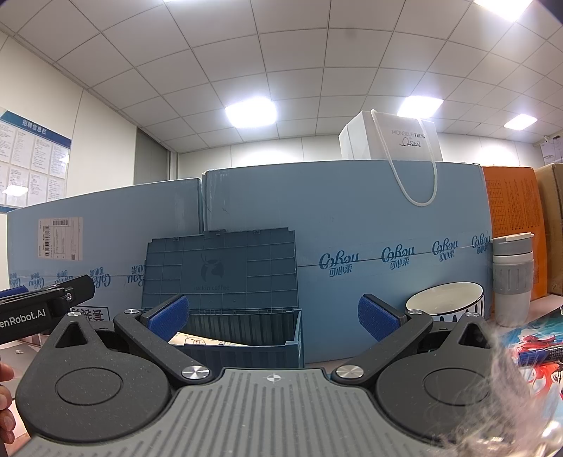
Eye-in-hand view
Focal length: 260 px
How far apart are the spot at pixel (205, 248) and the spot at pixel (188, 34) in real space, point to point? Answer in m. No need to be exact. -> ~2.2 meters
Need depth of the spot at pixel (454, 43) from the camera. Answer in m. No need to be exact. -> ~1.5 meters
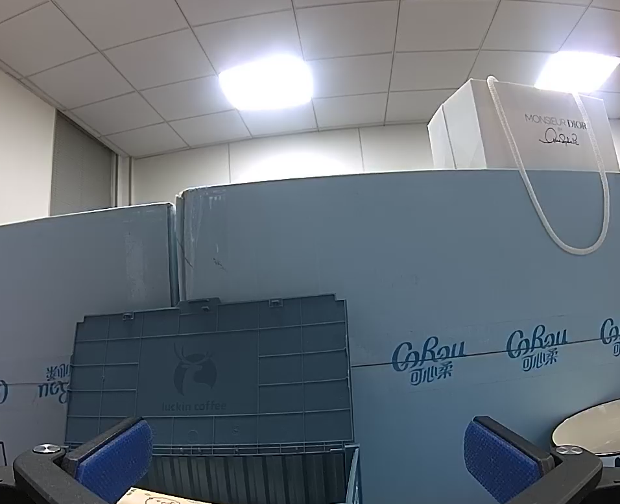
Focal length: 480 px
How far apart are the spot at pixel (70, 89) and the spot at pixel (174, 312) in real space, point to point? Answer in m. No need to be exact. -> ~3.3 meters
Need depth of the spot at pixel (174, 312) from the camera. Answer in m. No need to be exact. -> ~0.3 meters
